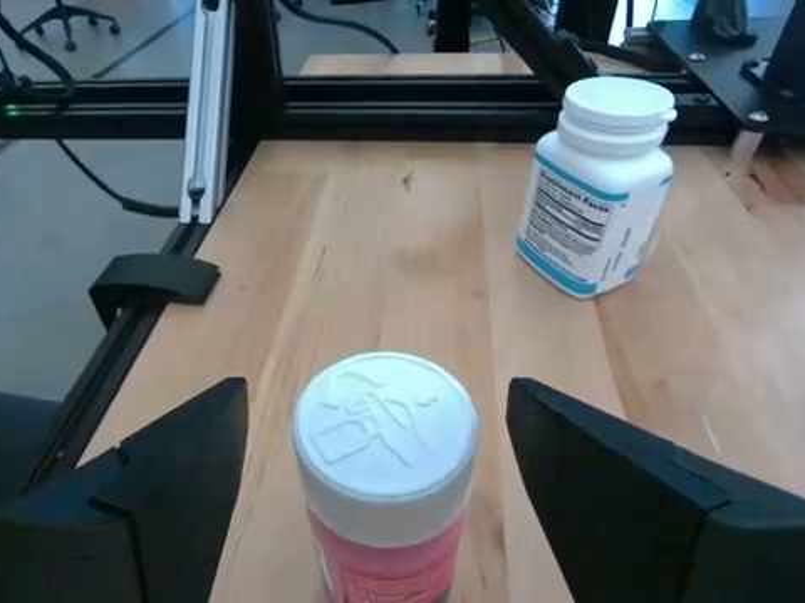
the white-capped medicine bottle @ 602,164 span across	0.052 m.
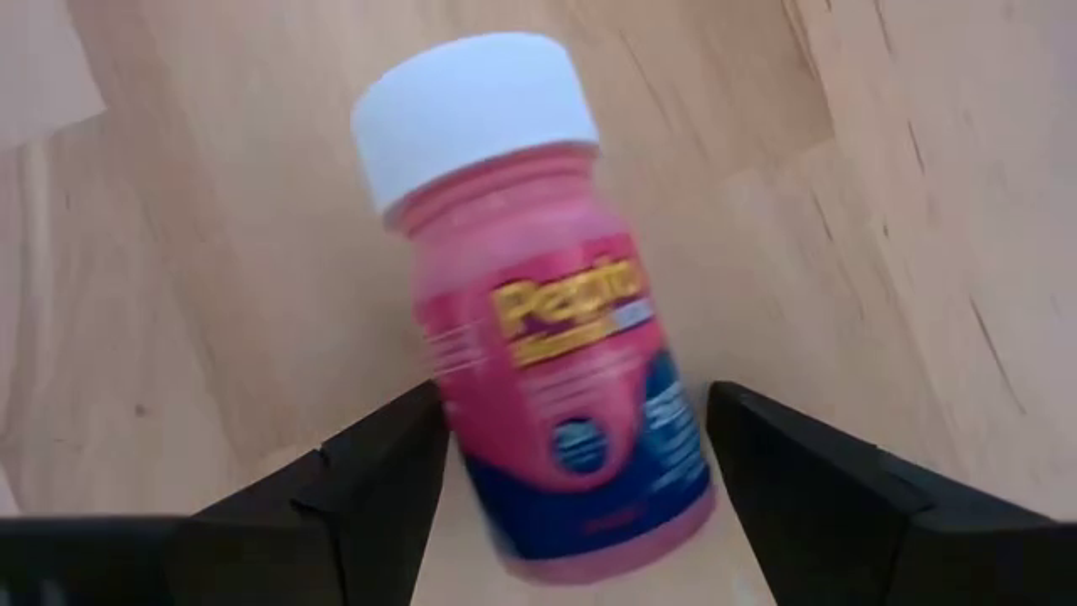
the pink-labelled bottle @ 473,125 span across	0.033 m.
